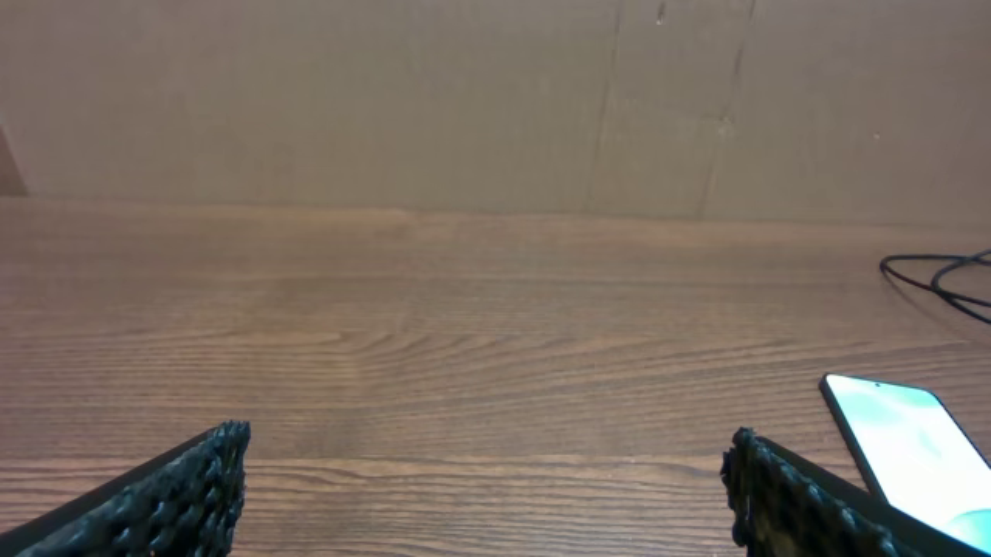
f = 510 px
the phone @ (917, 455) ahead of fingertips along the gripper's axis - 6 inches.
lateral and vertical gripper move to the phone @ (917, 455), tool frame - 10 inches right, then 6 inches down.
